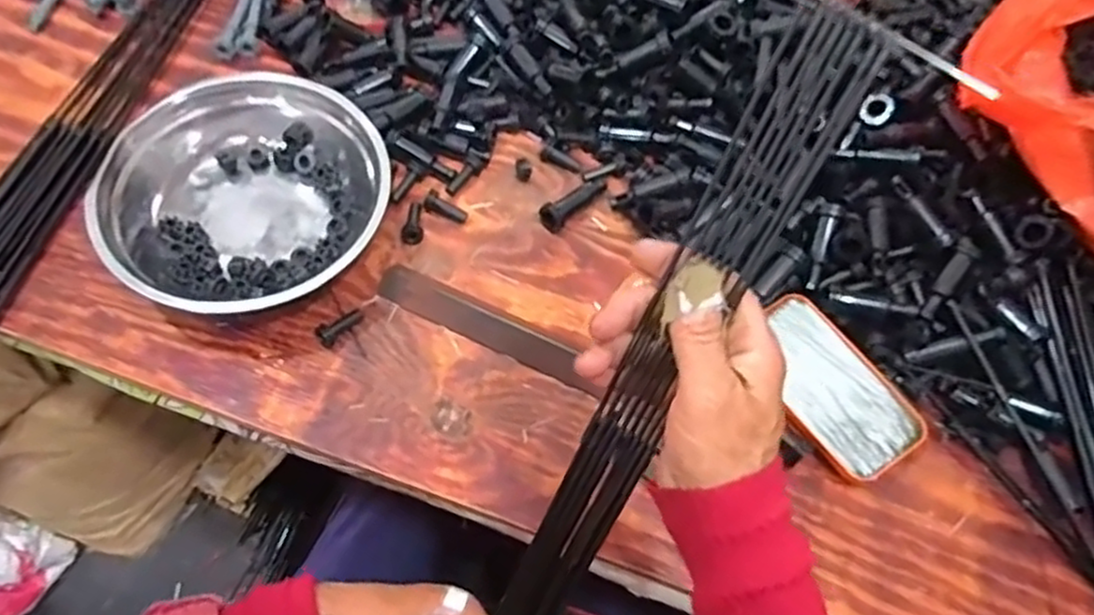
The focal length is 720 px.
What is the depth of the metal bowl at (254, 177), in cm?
56.9
